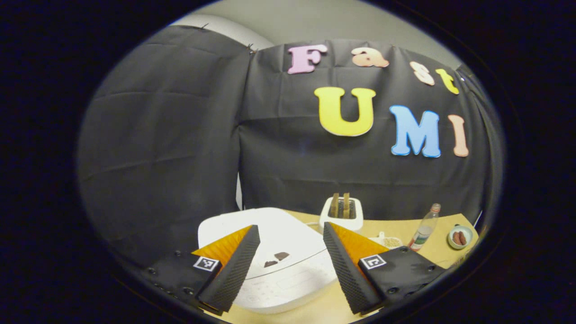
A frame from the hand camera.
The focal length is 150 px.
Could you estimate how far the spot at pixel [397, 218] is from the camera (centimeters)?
54.8 centimetres.
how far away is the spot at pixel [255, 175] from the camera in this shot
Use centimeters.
74.8 centimetres.
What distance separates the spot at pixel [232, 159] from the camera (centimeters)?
70.6 centimetres.
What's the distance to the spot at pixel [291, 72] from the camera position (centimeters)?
63.8 centimetres.
